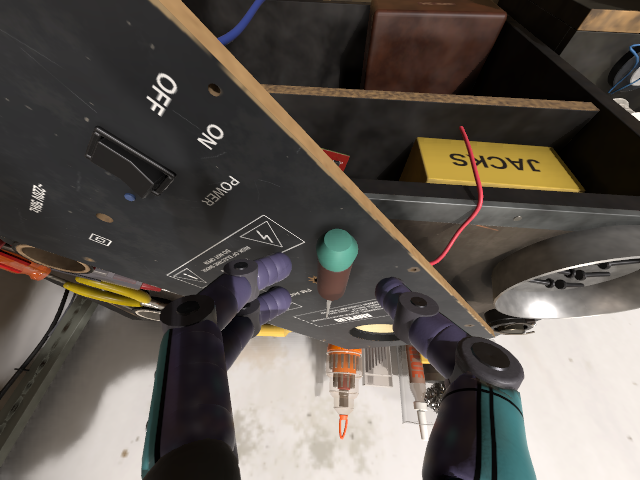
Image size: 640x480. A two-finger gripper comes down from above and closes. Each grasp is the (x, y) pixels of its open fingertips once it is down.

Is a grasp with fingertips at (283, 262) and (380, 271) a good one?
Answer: Yes

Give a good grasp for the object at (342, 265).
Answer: [[293, 256], [373, 261]]

